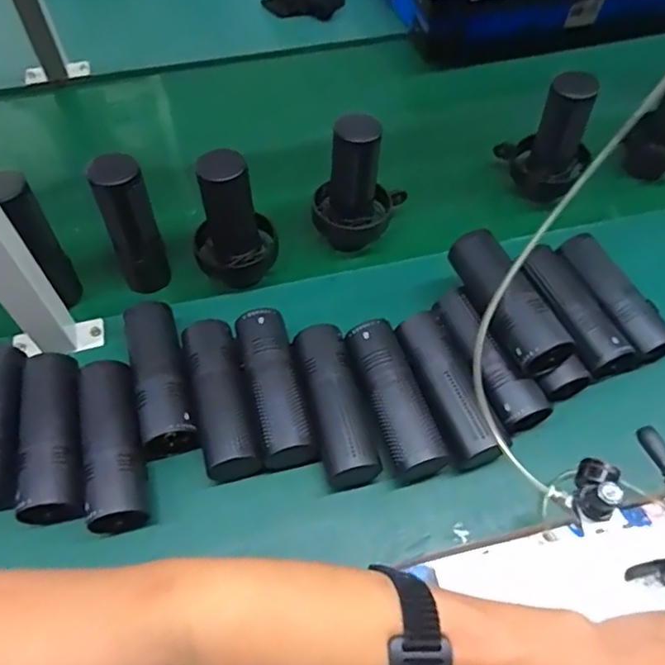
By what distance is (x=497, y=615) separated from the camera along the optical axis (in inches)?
12.38

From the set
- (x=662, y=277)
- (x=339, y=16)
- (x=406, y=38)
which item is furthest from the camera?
(x=339, y=16)

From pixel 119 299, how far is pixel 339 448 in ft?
1.23

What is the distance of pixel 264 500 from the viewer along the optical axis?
55.3 centimetres

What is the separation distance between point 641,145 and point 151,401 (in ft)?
2.44

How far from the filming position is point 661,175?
2.735 feet

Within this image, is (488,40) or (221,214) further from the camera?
(488,40)

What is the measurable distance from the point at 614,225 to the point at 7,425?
776 millimetres

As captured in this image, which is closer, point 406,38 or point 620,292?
point 620,292

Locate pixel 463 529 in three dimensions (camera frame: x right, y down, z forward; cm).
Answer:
(12.4, 18.7, 53.5)

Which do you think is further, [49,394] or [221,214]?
[221,214]

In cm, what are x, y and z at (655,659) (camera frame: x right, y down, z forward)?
(17.8, 18.1, 31.2)

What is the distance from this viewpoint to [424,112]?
1034 millimetres

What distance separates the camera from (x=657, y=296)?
726mm

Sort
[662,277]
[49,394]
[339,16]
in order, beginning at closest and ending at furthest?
1. [49,394]
2. [662,277]
3. [339,16]

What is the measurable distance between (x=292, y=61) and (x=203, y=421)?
0.73 metres

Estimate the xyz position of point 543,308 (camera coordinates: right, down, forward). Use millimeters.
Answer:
(205, -23, 555)

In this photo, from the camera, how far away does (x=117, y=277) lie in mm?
735

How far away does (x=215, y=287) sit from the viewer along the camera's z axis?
708 millimetres

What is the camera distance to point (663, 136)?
31.36 inches

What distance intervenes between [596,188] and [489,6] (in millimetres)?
368

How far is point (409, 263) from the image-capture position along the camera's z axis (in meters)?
0.72

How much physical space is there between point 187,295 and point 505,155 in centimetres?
47.6
